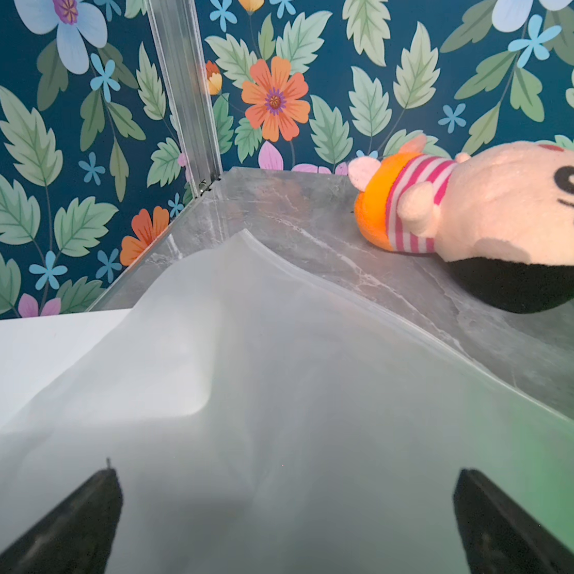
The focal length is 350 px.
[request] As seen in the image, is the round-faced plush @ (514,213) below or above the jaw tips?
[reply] The round-faced plush @ (514,213) appears above the jaw tips in the image.
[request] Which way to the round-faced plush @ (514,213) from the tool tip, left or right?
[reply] Right, that's it.
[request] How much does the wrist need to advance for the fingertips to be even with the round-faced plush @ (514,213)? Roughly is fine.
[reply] Close to 14 cm.
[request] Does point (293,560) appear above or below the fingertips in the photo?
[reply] Point (293,560) appears below the fingertips in the photo.
